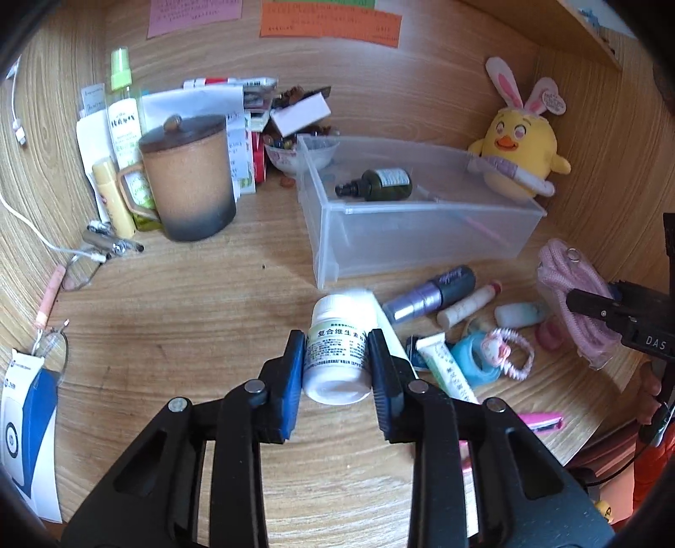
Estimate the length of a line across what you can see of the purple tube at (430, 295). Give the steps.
Physical span ~ 2.4 cm
Opposite edges: (424, 283), (438, 311)
Apparent span = sqrt((438 - 424)**2 + (311 - 283)**2) = 31 px
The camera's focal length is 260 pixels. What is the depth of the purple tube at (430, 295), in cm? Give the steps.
Depth = focal length * physical span / apparent span = 260 * 2.4 / 31 = 20.1 cm
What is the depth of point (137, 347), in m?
0.151
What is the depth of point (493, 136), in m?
0.356
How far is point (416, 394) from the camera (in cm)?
7.2
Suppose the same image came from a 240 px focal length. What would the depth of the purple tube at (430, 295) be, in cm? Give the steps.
Depth = focal length * physical span / apparent span = 240 * 2.4 / 31 = 18.6 cm
